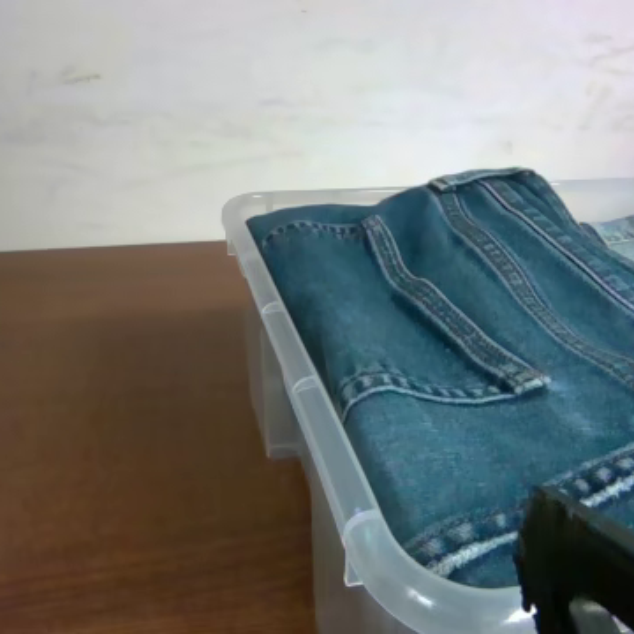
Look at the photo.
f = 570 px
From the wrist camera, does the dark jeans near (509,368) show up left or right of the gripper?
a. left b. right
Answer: b
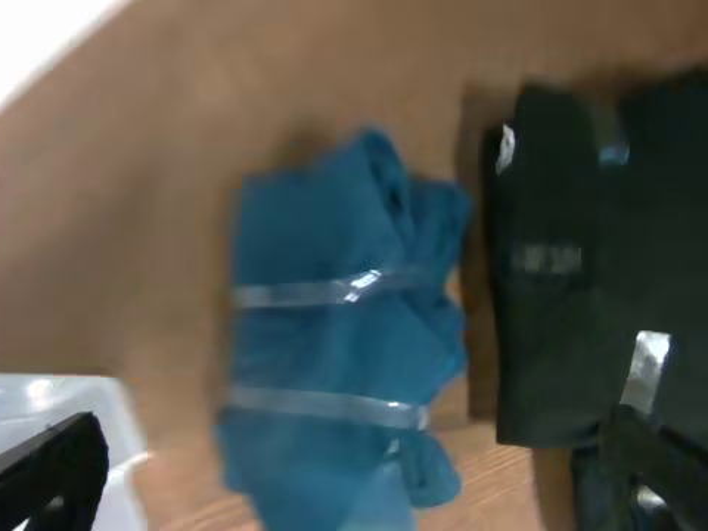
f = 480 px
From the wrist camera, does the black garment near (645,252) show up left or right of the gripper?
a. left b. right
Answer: b
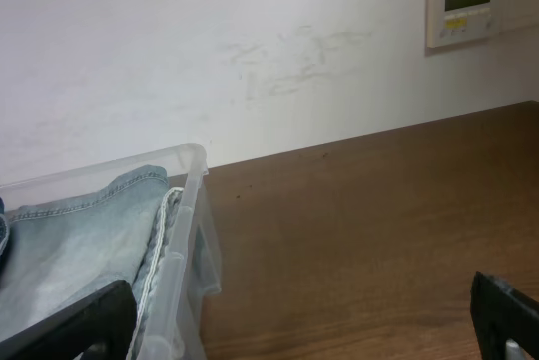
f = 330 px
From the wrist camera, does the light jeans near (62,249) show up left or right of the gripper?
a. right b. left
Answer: b
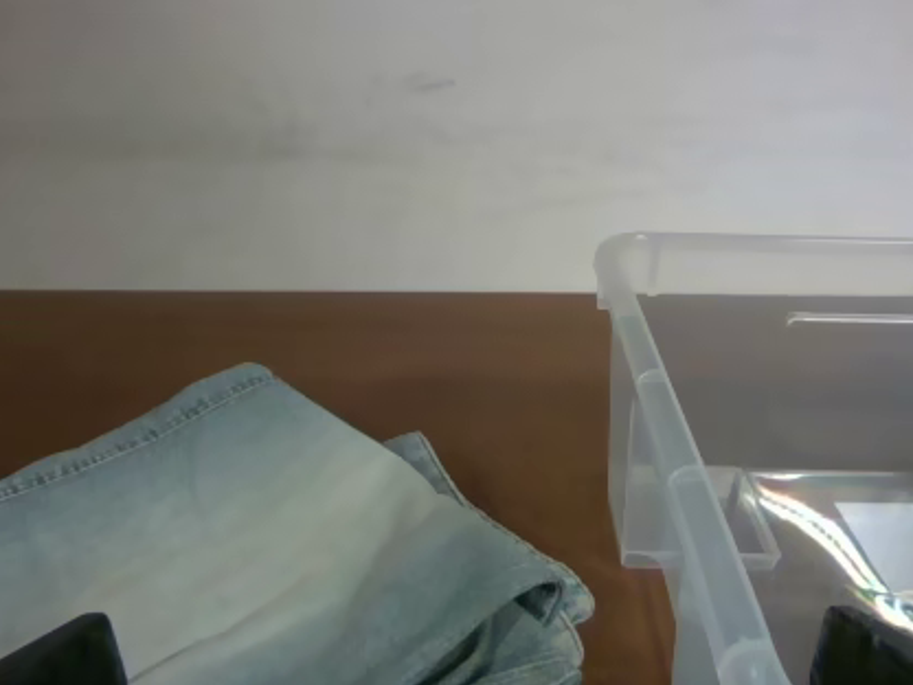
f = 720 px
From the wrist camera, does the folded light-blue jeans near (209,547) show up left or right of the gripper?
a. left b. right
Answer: a
